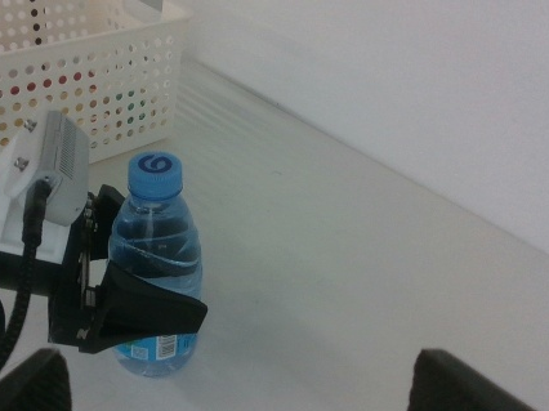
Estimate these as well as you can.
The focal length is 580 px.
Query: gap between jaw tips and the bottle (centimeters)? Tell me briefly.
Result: 22.7 centimeters from the fingertips.
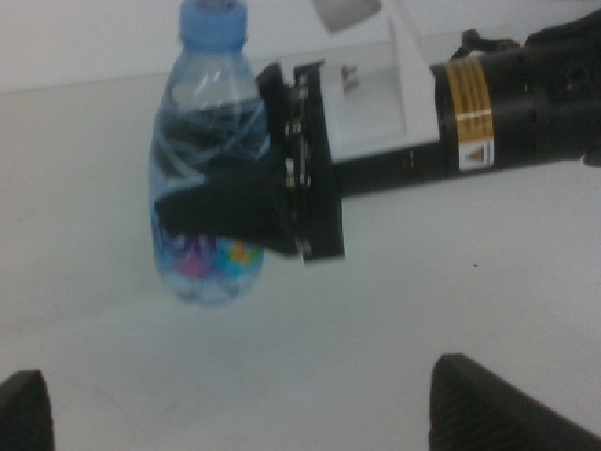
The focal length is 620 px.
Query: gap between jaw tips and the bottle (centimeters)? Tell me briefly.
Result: 17.6 centimeters from the fingertips.
